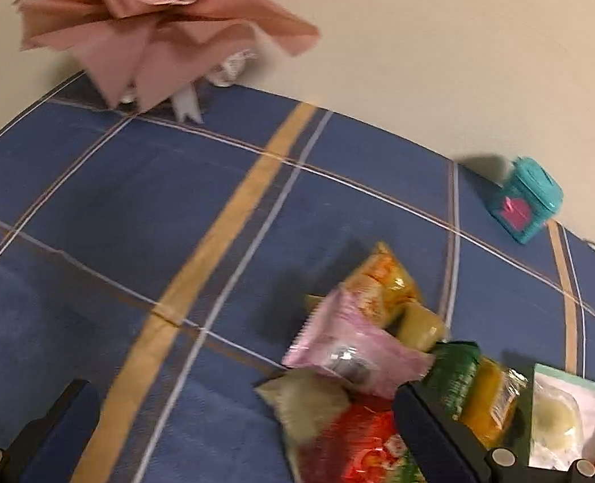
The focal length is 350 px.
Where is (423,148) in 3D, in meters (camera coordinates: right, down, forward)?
(0.190, -0.141, 0.487)

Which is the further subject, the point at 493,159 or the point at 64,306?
the point at 493,159

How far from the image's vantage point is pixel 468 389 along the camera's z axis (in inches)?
9.15

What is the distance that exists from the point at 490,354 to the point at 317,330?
202 mm

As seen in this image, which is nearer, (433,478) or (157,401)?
(433,478)

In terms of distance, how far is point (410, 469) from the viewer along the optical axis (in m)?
0.181

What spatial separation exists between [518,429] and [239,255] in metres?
0.316

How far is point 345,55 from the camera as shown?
17.04 inches

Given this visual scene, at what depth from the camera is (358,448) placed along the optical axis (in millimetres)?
160

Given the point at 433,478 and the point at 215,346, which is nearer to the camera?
the point at 433,478

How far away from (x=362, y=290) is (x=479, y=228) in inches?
9.33

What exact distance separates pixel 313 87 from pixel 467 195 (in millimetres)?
264

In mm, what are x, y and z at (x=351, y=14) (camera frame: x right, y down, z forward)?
(83, -300, 387)

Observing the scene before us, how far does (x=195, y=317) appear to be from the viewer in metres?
0.263

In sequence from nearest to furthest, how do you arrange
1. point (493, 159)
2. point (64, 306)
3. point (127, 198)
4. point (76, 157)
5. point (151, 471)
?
point (151, 471), point (64, 306), point (127, 198), point (76, 157), point (493, 159)

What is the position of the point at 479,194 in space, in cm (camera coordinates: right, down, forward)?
(26.3, -7.3, 45.2)

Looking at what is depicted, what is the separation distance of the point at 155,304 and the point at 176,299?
1.8cm

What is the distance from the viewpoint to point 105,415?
19.9 cm

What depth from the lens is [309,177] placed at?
0.390m

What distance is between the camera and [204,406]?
222mm

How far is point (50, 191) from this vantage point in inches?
12.35

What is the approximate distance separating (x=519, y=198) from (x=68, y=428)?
484 mm

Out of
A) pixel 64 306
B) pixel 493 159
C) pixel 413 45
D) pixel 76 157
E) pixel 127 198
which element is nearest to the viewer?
pixel 64 306
